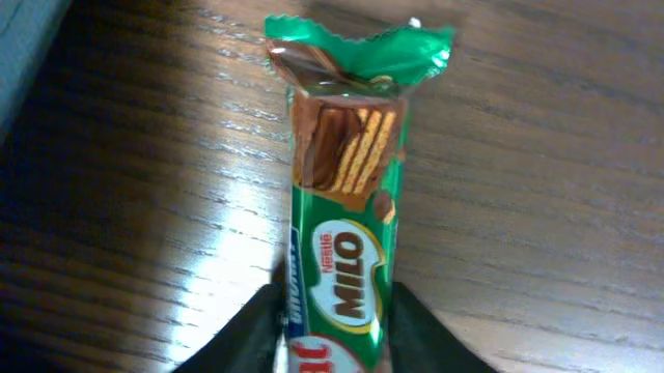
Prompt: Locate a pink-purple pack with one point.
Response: pink-purple pack not visible

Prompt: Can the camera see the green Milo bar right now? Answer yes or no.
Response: yes

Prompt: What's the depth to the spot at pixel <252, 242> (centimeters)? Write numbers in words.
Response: ten centimetres

